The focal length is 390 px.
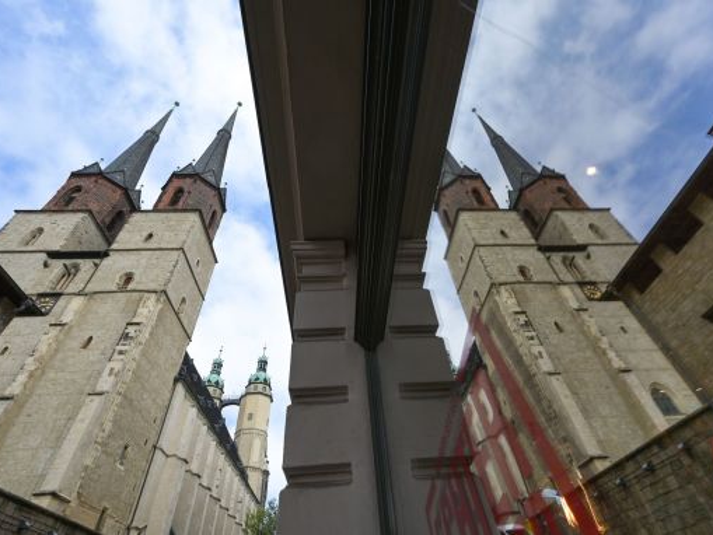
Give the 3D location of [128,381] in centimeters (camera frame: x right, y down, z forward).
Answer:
(-972, 485, 1692)

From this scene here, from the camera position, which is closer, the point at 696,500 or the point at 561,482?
the point at 696,500

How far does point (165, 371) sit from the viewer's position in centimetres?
2073

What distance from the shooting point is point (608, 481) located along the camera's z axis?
11681 millimetres

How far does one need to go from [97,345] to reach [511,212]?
26.8 metres

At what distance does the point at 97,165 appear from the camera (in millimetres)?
29626

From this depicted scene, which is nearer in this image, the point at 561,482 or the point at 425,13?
the point at 425,13

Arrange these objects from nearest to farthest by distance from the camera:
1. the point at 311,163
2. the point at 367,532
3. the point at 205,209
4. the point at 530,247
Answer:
the point at 367,532 < the point at 311,163 < the point at 530,247 < the point at 205,209

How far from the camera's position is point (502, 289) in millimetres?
21484

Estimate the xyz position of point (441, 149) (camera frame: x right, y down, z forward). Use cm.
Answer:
(49, -68, 224)

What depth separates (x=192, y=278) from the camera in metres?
24.8

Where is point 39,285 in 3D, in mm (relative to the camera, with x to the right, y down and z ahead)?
(-16122, 871, 20259)

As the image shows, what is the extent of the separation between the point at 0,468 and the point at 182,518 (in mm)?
17069

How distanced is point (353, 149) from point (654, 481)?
467 inches

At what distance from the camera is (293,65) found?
76.1 inches

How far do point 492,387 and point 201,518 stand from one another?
2593 centimetres

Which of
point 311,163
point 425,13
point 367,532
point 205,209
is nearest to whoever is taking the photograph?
point 425,13

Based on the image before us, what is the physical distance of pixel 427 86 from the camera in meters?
1.93

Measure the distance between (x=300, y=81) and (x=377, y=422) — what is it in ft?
5.81

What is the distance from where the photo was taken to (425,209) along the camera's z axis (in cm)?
260

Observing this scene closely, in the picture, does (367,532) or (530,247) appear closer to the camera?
(367,532)

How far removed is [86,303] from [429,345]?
22.2 m

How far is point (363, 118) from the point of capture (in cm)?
163
